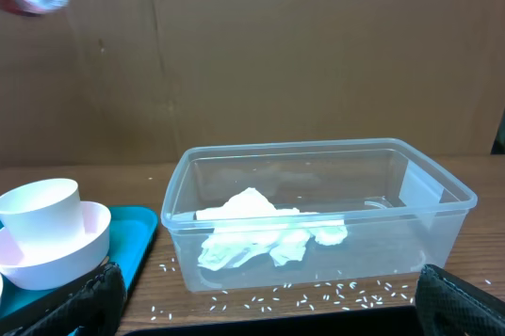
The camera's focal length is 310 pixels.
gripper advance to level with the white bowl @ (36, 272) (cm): 15
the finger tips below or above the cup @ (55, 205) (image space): below
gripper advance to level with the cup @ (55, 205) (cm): 20
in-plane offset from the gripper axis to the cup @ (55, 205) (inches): 9 to the left; 4 down
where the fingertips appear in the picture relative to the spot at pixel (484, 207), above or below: below
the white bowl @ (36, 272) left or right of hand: left
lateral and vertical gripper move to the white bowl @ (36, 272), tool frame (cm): 23 to the left; 14 down
